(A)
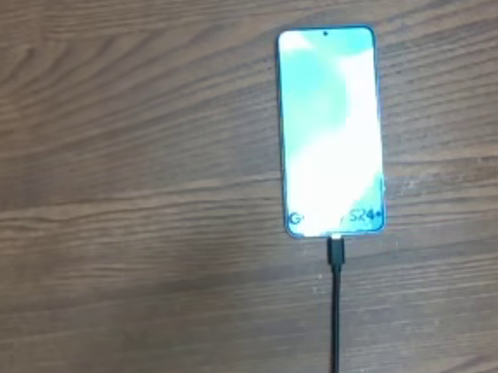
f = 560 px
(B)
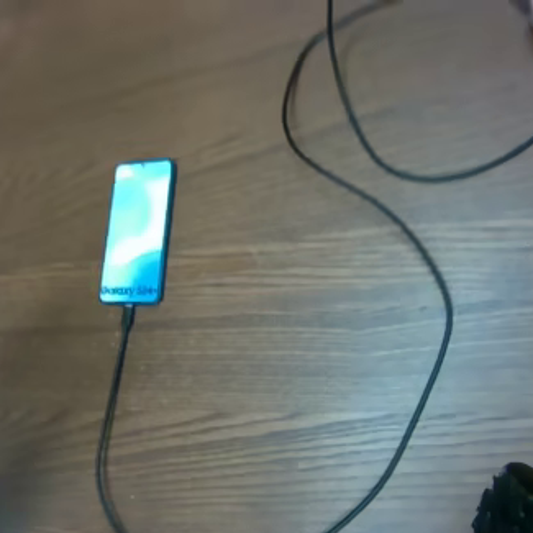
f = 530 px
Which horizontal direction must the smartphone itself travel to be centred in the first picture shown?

left

